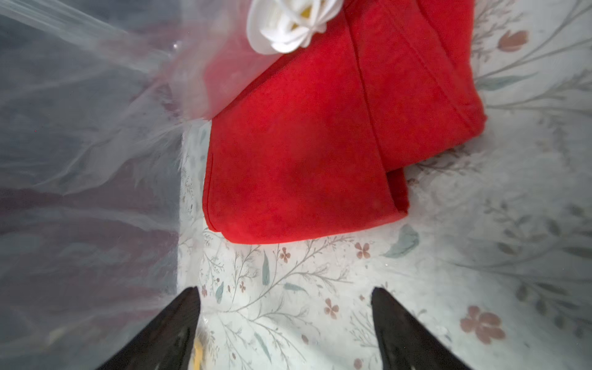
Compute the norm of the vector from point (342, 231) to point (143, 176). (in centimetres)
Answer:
47.7
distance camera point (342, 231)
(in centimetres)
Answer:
14.2
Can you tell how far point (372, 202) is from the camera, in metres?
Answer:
0.127
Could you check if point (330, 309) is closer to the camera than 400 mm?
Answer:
yes
